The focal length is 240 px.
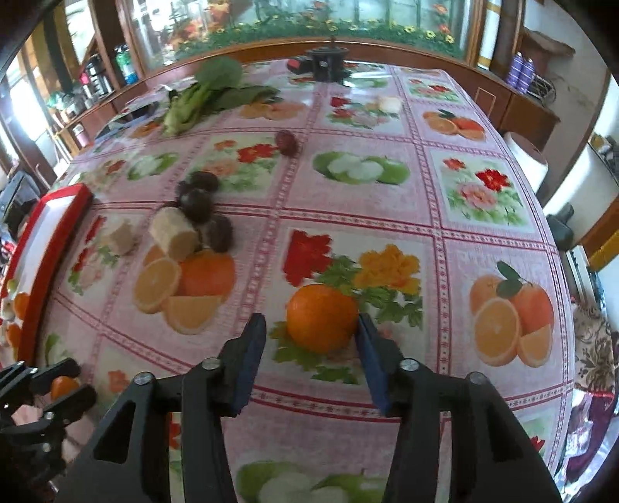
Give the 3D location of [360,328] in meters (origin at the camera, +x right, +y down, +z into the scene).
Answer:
(0.025, 0.033, 0.107)

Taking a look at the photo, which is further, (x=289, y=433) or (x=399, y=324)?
(x=399, y=324)

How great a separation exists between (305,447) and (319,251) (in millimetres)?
120

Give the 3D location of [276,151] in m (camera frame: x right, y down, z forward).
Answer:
(-0.030, -0.103, 0.213)

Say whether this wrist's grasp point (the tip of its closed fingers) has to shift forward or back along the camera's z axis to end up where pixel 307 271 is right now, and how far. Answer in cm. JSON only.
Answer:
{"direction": "forward", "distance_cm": 1.9}

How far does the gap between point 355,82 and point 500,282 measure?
36.5cm

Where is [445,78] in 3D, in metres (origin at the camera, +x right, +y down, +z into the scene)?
(0.276, -0.361, 0.314)

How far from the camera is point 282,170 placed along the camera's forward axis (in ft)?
0.646

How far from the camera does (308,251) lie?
15.5 centimetres

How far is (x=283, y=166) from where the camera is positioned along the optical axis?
0.200m

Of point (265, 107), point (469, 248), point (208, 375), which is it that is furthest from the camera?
point (265, 107)

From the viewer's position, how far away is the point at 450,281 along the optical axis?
135mm

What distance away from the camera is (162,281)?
5.92 inches

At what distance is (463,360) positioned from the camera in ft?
0.358

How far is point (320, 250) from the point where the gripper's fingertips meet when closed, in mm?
49

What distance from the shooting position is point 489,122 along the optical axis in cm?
22.7

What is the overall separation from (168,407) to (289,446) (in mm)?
71

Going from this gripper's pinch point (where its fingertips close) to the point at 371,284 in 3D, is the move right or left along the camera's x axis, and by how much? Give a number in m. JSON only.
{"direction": "right", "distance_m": 0.038}

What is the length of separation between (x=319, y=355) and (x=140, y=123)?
19.62 inches

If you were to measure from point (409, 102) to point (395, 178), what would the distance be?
0.185m

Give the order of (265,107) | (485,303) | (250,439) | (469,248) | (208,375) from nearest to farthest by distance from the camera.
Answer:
(208,375), (250,439), (485,303), (469,248), (265,107)

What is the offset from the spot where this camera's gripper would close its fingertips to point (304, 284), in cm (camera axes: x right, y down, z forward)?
(-0.3, -2.0, 1.5)

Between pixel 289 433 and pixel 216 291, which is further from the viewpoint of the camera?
pixel 216 291

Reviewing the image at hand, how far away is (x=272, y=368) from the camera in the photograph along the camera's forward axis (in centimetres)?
12.0

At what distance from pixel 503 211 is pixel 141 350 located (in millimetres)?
309

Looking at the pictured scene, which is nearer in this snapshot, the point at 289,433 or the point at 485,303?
the point at 289,433

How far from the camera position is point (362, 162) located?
0.651 feet
